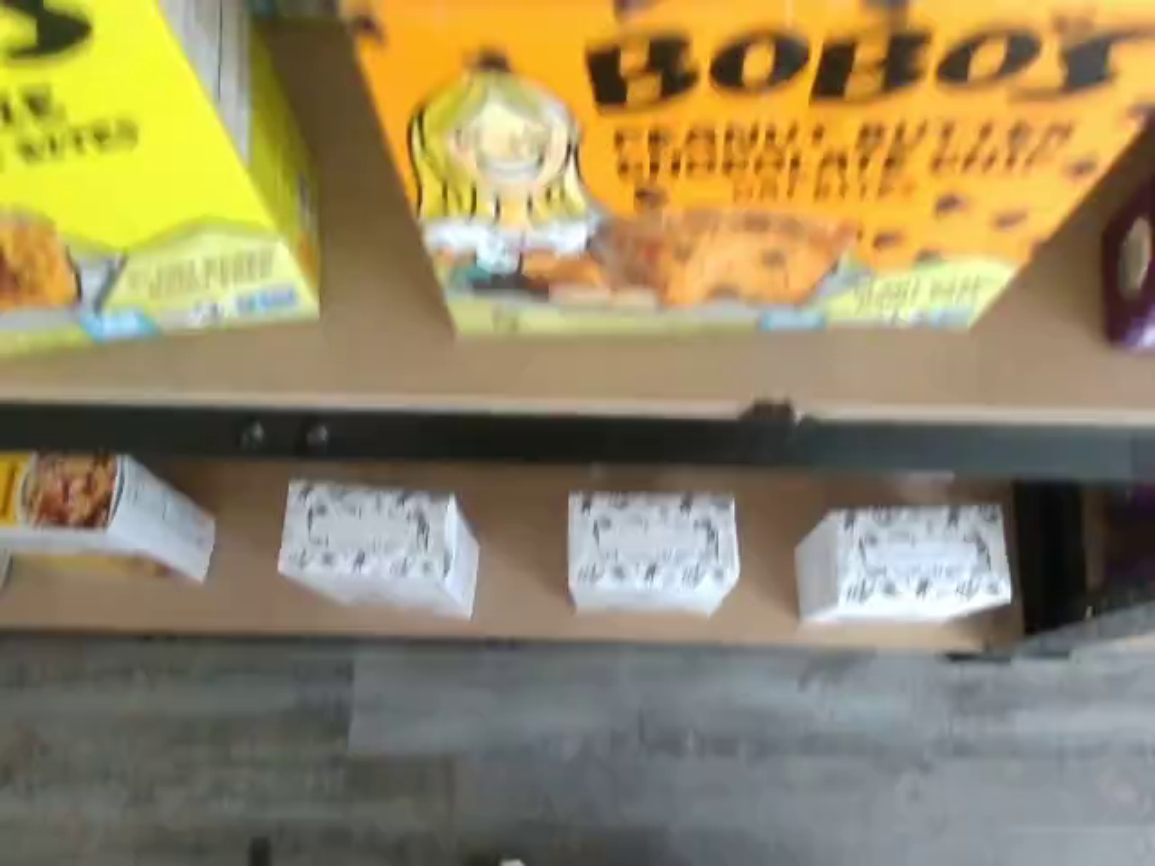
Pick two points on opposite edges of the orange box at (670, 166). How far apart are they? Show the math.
Actual size: about 15.2 cm
Edge pixels: (399, 166), (1107, 166)
Size in the image = 1107 - 399 = 708 px
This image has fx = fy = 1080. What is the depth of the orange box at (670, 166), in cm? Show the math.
Distance = focal length * actual size / size in the image = 1080 * 15.2 / 708 = 23.2 cm
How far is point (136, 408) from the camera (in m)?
0.340
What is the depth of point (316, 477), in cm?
99.6
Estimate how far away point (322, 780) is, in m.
0.985
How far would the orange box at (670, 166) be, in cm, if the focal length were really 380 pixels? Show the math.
Distance = focal length * actual size / size in the image = 380 * 15.2 / 708 = 8.2 cm
